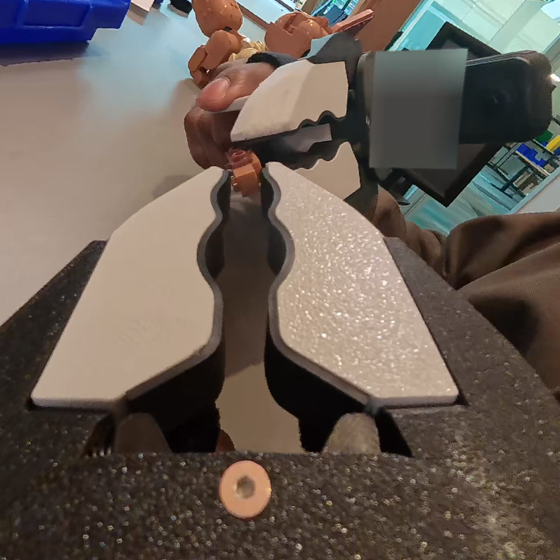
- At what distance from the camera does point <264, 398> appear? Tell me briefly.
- The estimated depth of point <264, 398> from the camera is 22.1 centimetres.
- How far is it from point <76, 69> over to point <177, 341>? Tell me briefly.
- The distance of point <76, 69> from point <177, 341> is about 35.3 centimetres.
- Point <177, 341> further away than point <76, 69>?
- no
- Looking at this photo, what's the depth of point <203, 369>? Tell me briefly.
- The distance between the lens and point <203, 369> is 7.3 centimetres.
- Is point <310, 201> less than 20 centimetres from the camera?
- yes
